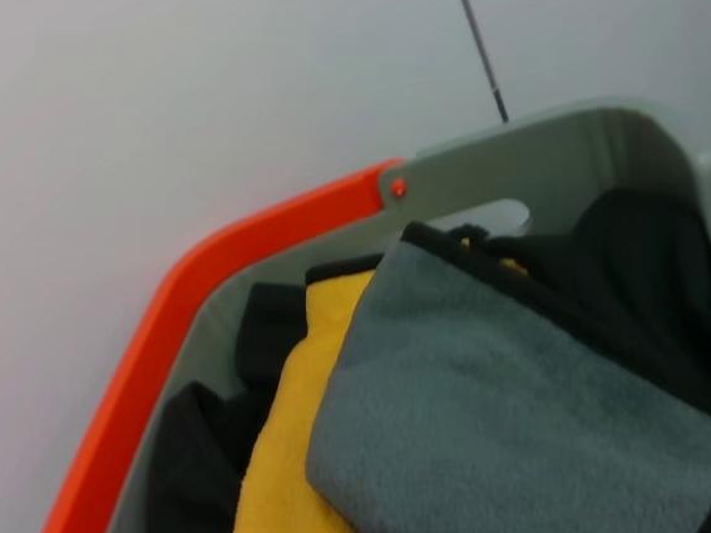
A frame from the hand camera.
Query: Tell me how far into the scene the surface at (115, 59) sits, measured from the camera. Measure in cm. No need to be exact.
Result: 41 centimeters from the camera.
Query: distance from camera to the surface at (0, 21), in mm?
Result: 386 millimeters, roughly.
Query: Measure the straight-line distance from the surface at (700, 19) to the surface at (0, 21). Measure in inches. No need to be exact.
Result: My estimate is 16 inches.
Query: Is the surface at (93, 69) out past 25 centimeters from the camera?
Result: yes
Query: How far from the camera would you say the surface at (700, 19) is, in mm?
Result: Estimated at 501 millimeters.
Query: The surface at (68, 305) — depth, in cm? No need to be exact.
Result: That's 42 centimeters.
